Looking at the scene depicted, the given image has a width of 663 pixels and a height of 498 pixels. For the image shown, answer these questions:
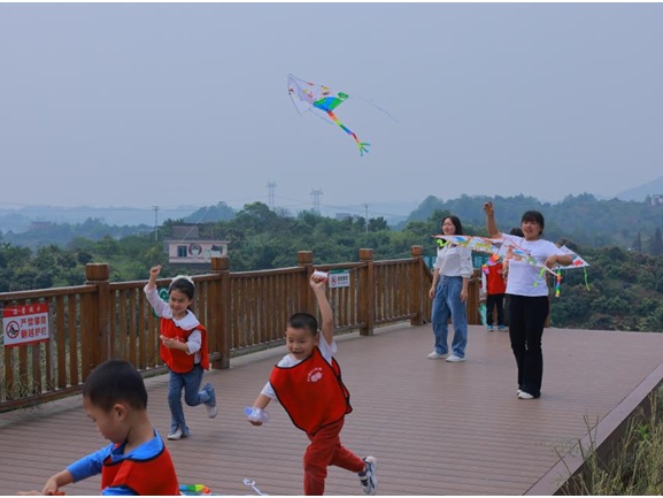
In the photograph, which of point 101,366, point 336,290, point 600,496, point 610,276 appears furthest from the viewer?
point 610,276

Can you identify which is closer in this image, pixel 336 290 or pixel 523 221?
pixel 523 221

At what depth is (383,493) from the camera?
6039 mm

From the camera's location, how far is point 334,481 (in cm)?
629

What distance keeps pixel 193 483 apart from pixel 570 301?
21632mm

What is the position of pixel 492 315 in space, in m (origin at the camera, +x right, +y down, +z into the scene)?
(2.52, 1.04, 15.55)

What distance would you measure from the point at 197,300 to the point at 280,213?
1549 centimetres

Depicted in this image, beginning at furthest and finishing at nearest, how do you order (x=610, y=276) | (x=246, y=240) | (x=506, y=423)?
1. (x=610, y=276)
2. (x=246, y=240)
3. (x=506, y=423)

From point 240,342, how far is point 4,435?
13.8 feet

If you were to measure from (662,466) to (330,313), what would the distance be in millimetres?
3346

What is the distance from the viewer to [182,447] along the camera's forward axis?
7227 mm

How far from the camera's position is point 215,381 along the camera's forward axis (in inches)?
405

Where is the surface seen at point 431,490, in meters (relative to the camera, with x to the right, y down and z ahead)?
(0.62, 1.49, 6.12)

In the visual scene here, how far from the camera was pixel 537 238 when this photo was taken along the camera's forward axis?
349 inches

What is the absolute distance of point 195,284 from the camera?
10.5m

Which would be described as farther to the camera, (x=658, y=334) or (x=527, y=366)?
(x=658, y=334)

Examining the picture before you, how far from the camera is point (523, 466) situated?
22.1 feet

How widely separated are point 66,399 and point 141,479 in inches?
244

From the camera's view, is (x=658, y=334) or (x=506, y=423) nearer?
(x=506, y=423)

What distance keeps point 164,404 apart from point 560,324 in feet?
58.5

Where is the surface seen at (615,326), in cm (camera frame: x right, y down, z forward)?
(735, 199, 2577)

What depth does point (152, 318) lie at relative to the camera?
9789 mm

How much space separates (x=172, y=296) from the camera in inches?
296
